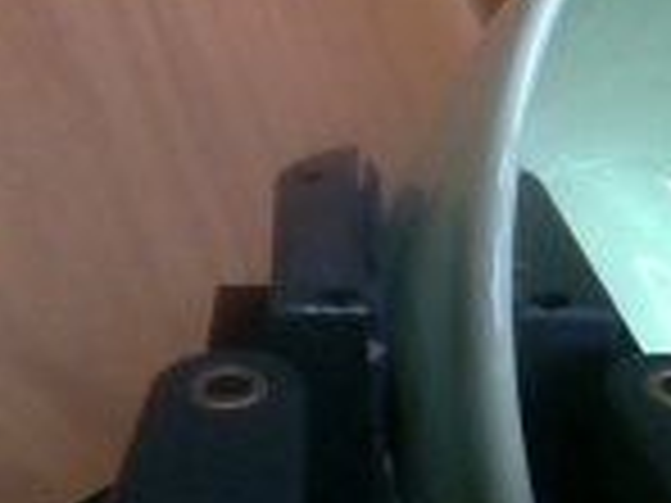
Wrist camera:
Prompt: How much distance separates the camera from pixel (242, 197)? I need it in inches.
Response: The camera is 7.7 inches from pixel (242, 197).

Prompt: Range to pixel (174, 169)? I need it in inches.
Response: It's about 7.5 inches away.

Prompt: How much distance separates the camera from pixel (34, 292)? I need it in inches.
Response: It's roughly 6.7 inches from the lens.

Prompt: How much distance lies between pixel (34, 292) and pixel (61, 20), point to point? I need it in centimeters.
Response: About 5.5 centimeters.

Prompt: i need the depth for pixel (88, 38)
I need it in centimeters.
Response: The depth is 19.0 centimeters.

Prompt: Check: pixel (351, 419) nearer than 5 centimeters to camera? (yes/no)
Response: no

